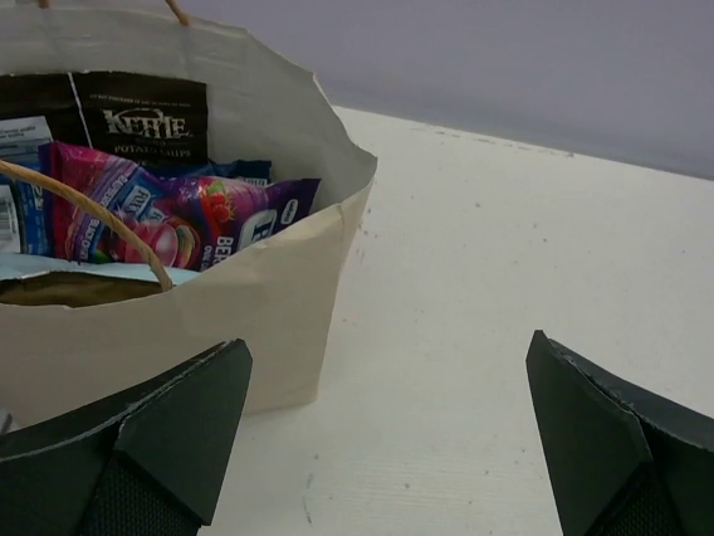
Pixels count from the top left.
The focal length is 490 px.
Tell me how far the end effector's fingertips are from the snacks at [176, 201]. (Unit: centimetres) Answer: It measures 23.2cm.
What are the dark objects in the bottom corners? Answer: They are the gripper's two fingers.
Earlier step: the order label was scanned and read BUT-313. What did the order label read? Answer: BUT-313
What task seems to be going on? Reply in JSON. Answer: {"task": "packing or unpacking snacks with a paper bag"}
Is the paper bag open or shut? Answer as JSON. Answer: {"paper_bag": "open"}
